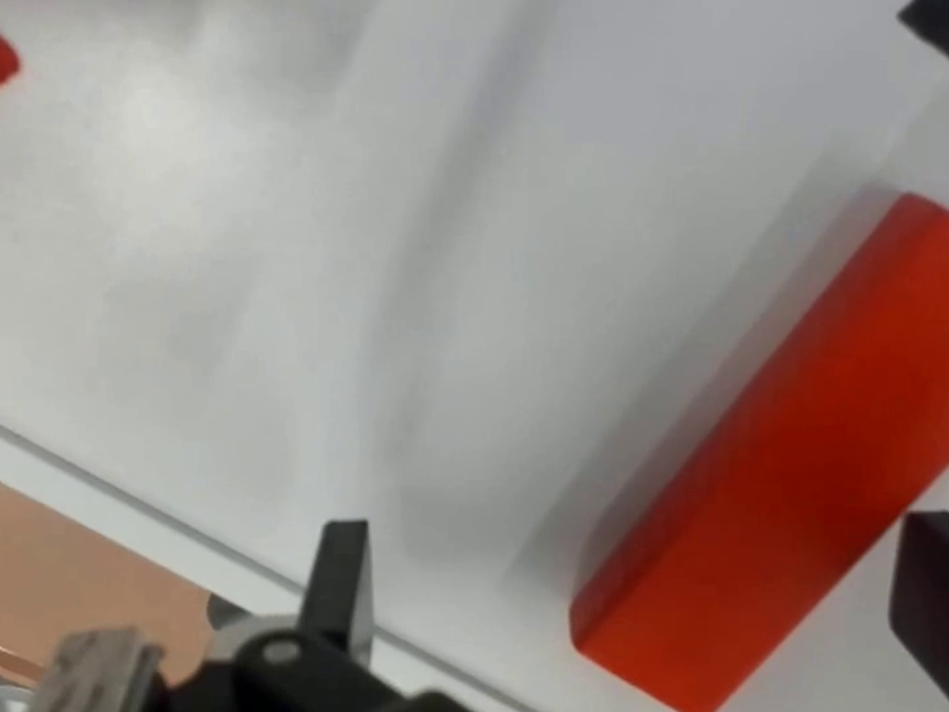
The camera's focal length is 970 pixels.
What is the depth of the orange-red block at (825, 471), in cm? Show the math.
Physical size ≈ 3.2 cm
Endpoints: (737, 400), (890, 524)
Size in the image = √((890 - 737)² + (524 - 400)²) = 197 px
Distance from the camera = focal length · physical size / size in the image = 970 · 3.2 / 197 = 15.8 cm
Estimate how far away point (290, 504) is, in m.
0.180
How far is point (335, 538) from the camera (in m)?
0.145
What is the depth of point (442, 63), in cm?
14.5
